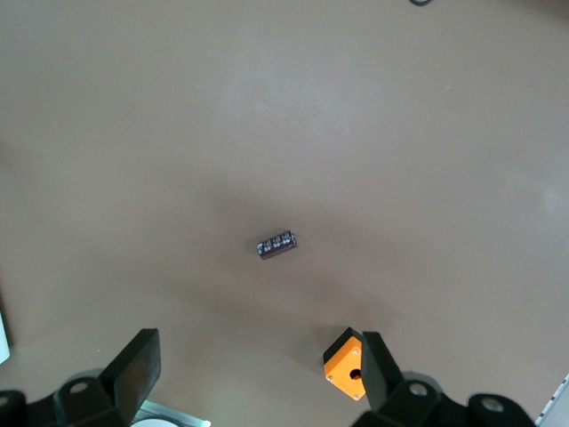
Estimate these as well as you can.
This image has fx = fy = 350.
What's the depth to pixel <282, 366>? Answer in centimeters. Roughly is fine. Looks like 64 centimeters.
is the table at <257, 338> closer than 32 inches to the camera Yes.
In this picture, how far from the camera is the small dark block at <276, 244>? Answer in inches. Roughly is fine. It's about 22 inches away.
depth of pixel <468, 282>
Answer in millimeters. Pixel <468, 282> sits about 596 millimeters away.
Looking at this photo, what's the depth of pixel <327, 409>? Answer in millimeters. It's about 656 millimeters away.
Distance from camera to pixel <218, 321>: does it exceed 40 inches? No.
